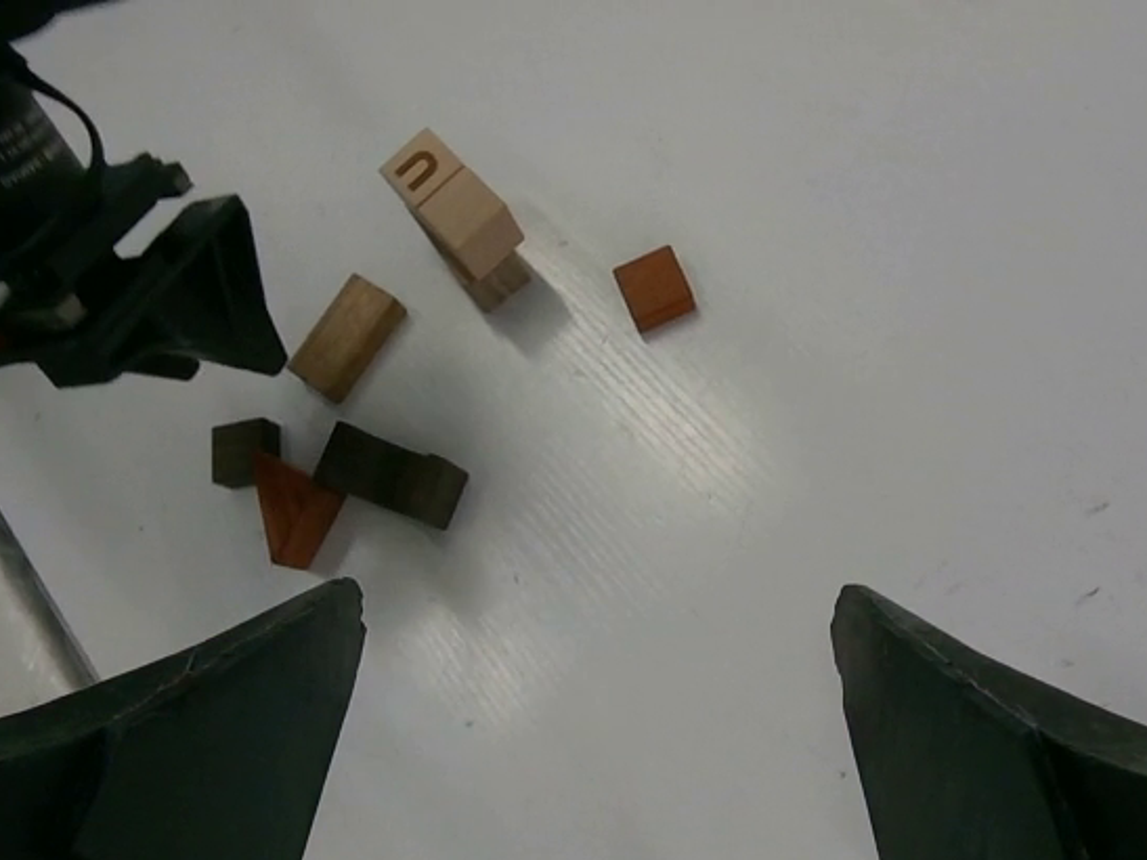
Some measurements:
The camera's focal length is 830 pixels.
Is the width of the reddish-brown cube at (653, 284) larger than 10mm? Yes.
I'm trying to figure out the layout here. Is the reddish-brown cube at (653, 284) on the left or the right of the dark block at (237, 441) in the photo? right
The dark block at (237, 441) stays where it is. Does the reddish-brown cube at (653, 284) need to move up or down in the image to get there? down
